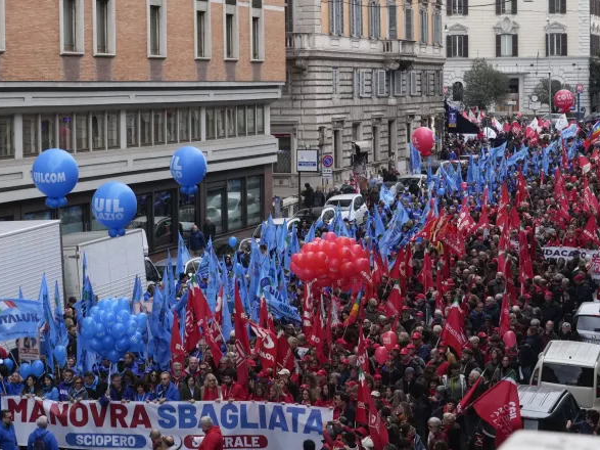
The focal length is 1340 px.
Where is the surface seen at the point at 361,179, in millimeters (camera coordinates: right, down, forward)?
(2254, -1672, 49272)

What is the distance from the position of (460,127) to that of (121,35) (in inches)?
1297

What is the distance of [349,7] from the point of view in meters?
54.5

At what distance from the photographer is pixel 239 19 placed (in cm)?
4130

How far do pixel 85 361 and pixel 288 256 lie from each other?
7.79 metres

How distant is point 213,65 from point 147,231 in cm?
618

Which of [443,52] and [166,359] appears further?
[443,52]

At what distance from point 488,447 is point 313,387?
200cm

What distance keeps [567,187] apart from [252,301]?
15.8 meters

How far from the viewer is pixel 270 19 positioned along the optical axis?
4356 cm

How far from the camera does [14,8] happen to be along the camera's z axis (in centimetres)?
2959

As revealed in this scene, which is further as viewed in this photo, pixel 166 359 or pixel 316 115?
pixel 316 115

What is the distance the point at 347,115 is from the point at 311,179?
5.13m

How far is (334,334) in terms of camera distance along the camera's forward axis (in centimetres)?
1905

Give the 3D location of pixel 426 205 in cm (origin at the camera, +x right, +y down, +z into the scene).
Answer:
(295, -46, 3121)

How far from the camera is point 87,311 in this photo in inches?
750

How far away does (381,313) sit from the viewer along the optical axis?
65.0 ft

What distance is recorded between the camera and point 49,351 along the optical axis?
1750cm

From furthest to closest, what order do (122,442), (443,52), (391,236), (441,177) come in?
1. (443,52)
2. (441,177)
3. (391,236)
4. (122,442)

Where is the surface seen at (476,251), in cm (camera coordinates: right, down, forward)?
(332, 49, 2522)

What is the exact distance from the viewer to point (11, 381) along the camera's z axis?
1588cm

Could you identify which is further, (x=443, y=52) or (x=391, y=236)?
(x=443, y=52)

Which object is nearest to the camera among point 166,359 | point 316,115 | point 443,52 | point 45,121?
point 166,359
